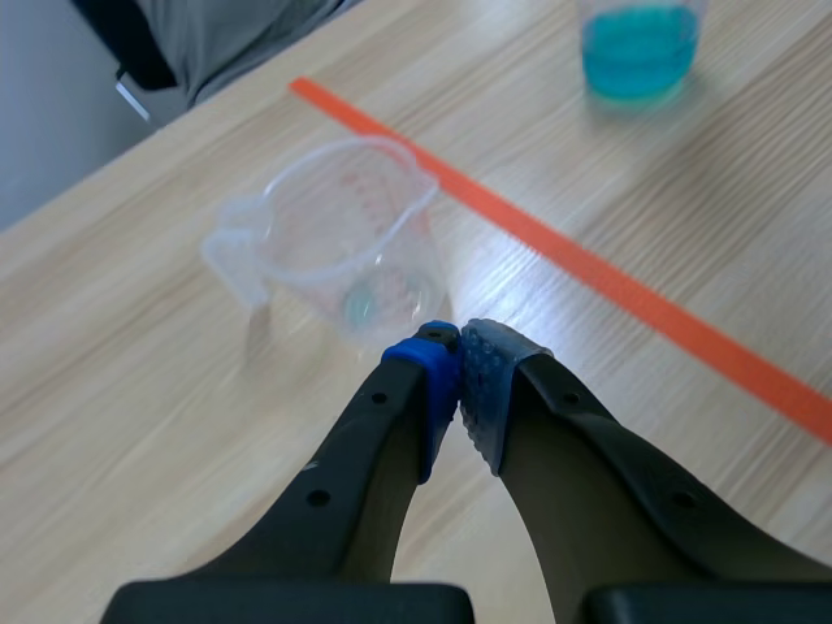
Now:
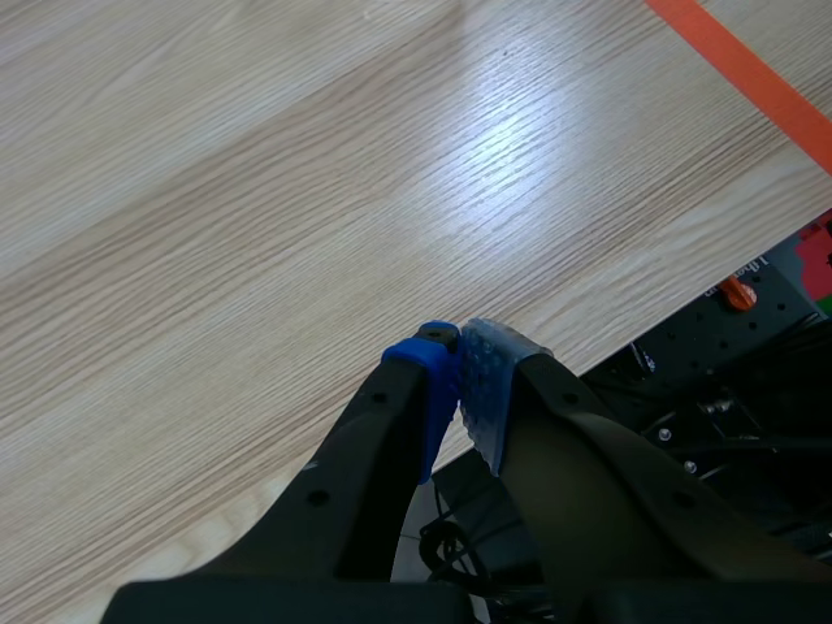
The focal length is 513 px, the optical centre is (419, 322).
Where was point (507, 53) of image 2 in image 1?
hidden
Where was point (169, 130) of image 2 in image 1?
[176, 508]
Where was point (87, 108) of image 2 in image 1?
[97, 490]
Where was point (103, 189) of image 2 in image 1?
[106, 587]
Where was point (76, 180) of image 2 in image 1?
[79, 578]
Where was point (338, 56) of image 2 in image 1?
[338, 406]
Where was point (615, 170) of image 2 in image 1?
hidden
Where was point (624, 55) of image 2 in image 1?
[621, 369]
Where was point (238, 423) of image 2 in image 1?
out of view
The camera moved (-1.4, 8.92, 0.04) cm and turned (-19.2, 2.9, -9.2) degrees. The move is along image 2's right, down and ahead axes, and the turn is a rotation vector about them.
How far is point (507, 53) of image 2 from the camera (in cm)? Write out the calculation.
In image 1: hidden, so can't triangulate
Depth by eye ≈ 26.8 cm
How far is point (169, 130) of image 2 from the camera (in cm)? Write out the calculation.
In image 1: (176, 508)
Lens distortion: small
Corrected for the turn = (176, 508) rotated by (19.2, -2.9, 9.2) degrees = (144, 290)
Disparity in y = 290 − 130 = 160 px
Pixels from centre = 290 − 322 = -32 px
Depth = (focal length × move down − pixels from centre × move ahead) ÷ disparity = (513 × 8.92 − (-32) × 0.04) ÷ 160 = (4575.96 − (-1.28)) ÷ 160 = 4577.24 ÷ 160 = 28.6 cm
